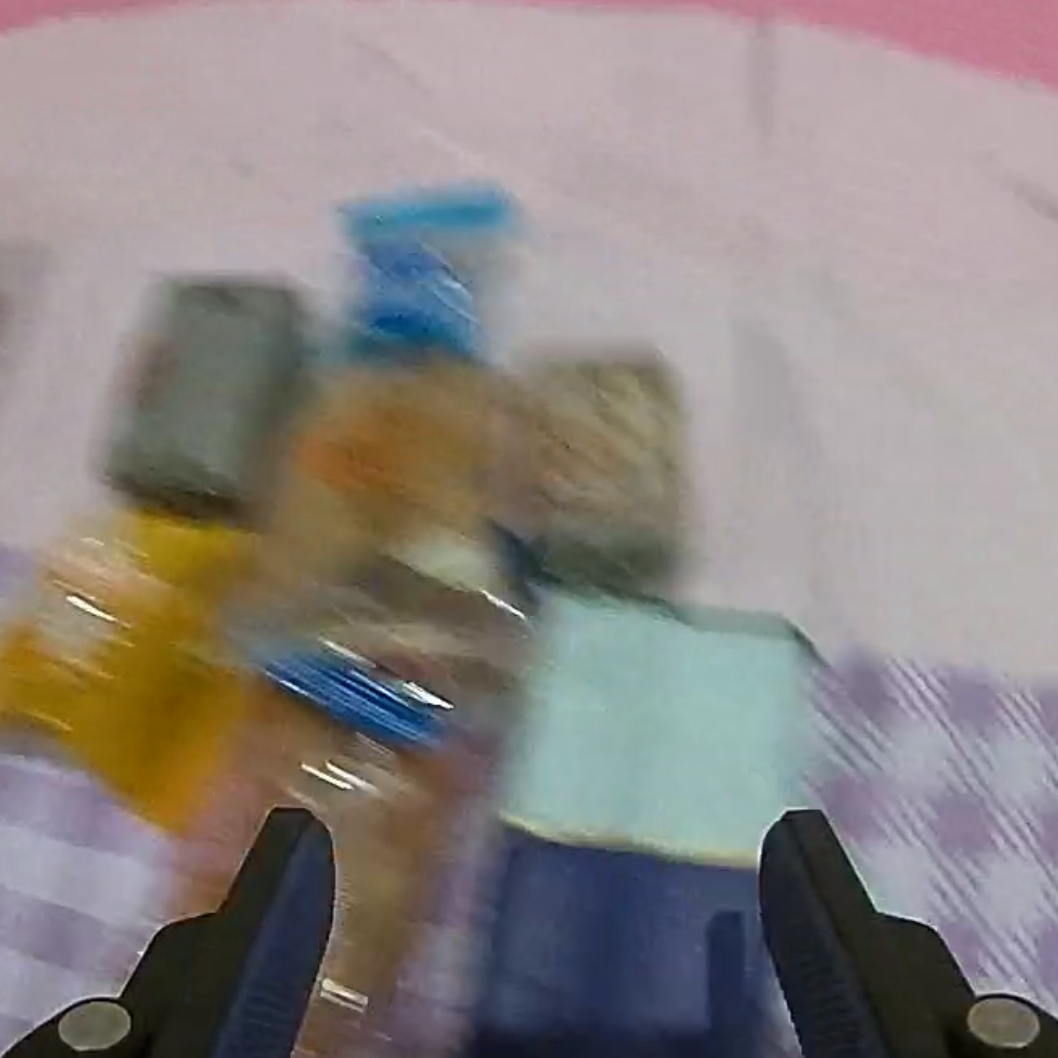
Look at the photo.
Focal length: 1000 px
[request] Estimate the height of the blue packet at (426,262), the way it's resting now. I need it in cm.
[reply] 2.1
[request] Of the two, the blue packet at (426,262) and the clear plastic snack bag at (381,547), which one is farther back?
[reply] blue packet
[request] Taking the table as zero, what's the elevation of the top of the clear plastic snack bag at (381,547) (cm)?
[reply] 4.3
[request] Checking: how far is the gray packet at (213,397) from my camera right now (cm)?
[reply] 19.8
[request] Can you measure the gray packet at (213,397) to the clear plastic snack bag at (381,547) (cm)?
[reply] 6.5
